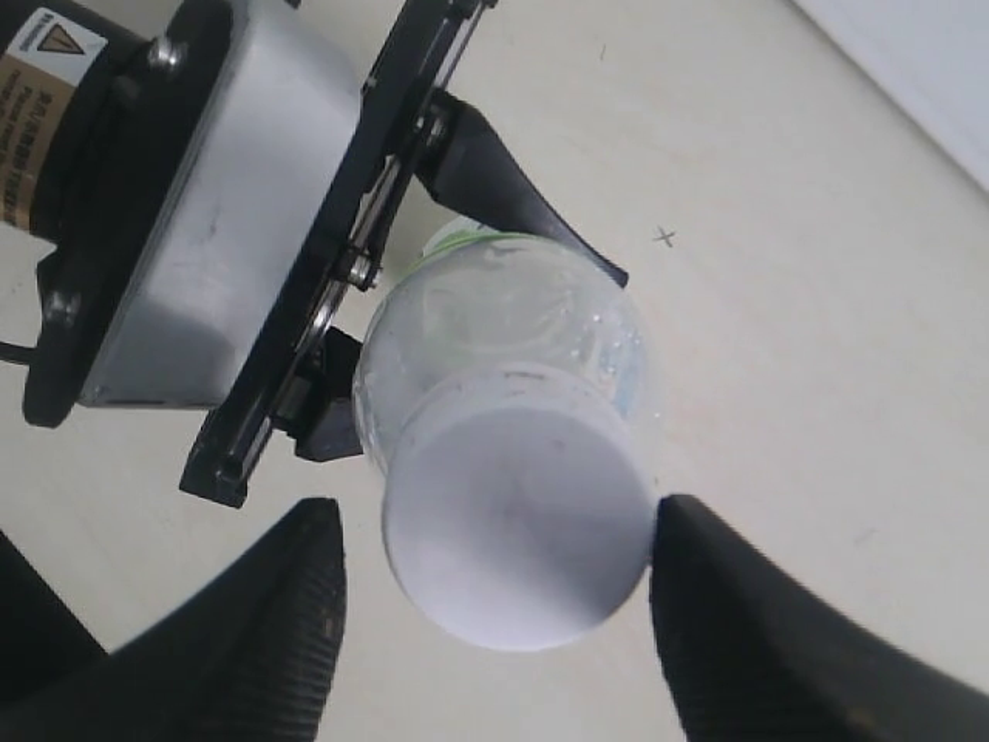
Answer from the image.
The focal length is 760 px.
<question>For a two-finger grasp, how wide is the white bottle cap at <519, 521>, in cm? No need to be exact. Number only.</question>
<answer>4</answer>
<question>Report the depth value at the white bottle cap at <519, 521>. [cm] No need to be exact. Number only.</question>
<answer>11</answer>
